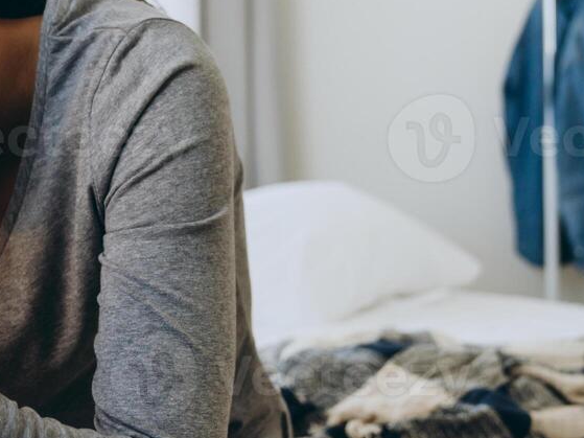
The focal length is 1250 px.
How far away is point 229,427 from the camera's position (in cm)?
91

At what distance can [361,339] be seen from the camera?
180cm

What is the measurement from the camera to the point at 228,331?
31.4 inches

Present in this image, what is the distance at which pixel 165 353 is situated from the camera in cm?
76

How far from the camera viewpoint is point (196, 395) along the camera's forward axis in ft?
2.49

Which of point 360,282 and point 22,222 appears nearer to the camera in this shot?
point 22,222

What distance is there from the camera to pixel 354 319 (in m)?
2.30

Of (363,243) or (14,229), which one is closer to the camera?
(14,229)

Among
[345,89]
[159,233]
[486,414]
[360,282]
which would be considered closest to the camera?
[159,233]

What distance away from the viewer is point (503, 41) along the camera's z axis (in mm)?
3479

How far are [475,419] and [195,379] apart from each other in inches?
28.7

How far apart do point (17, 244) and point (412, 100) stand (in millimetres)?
2610

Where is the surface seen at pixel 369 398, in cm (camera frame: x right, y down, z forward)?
(9, 21, 150)

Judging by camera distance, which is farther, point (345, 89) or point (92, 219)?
point (345, 89)

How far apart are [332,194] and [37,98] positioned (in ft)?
5.37

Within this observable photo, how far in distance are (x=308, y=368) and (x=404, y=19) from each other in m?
1.94

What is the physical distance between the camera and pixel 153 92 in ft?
2.71

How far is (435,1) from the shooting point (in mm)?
3414

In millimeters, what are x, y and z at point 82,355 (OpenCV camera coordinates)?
(-154, 100, 911)

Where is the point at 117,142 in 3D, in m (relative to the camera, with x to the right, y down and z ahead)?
(-0.12, -0.05, 0.83)

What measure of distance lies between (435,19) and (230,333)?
273cm

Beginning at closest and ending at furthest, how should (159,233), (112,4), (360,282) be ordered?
1. (159,233)
2. (112,4)
3. (360,282)

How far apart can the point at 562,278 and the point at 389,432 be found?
7.24 ft
